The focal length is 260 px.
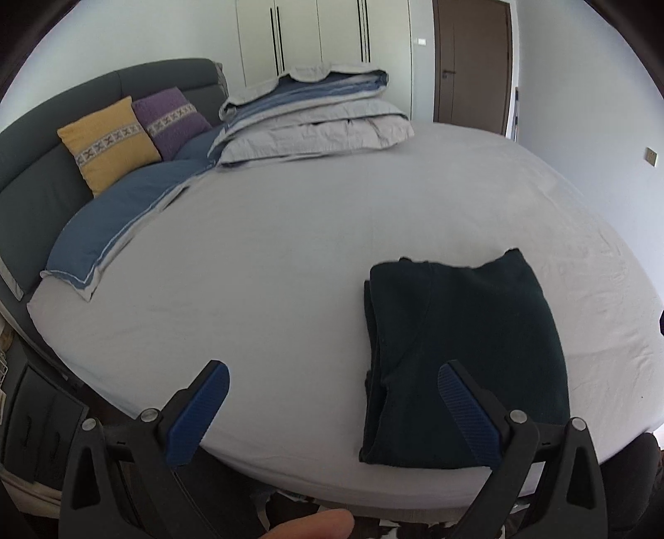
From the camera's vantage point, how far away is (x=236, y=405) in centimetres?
21.6

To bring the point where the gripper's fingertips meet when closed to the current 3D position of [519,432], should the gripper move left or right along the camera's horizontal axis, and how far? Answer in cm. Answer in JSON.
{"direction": "right", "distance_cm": 6.1}

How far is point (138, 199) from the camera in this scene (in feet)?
1.900

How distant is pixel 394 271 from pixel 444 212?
25.9 centimetres

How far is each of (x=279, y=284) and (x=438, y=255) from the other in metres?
0.238

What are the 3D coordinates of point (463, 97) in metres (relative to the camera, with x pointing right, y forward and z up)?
(1.384, 1.884, 1.977)

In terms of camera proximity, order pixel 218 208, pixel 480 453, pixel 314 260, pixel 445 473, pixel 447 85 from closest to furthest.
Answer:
pixel 480 453
pixel 445 473
pixel 314 260
pixel 218 208
pixel 447 85

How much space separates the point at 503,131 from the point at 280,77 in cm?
267.6

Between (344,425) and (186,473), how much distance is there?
0.543ft

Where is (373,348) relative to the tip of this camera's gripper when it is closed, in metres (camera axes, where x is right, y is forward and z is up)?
(0.041, 0.118, -0.030)

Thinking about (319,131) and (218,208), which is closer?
(218,208)

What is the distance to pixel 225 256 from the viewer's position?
39.5 centimetres

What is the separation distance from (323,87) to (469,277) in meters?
0.803

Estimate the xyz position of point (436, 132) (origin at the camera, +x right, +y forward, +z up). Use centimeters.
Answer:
(50.3, 99.6, 73.1)

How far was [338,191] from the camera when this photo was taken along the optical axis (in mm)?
537

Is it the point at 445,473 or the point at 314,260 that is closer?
the point at 445,473

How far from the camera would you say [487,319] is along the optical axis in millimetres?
223

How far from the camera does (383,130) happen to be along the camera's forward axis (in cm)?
69.8

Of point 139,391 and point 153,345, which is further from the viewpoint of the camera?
point 153,345

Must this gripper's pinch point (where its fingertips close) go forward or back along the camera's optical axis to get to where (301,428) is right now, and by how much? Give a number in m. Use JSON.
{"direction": "forward", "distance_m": 0.070}

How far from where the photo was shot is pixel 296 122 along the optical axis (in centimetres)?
71.9

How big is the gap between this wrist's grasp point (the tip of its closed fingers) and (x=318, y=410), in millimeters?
117

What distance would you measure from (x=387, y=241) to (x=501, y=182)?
0.492 meters

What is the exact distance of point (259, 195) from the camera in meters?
0.560

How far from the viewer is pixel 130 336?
27.8cm

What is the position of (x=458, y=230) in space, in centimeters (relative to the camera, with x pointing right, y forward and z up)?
(22.5, 40.7, 9.6)

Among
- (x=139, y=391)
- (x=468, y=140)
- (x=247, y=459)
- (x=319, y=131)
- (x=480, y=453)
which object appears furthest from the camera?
(x=468, y=140)
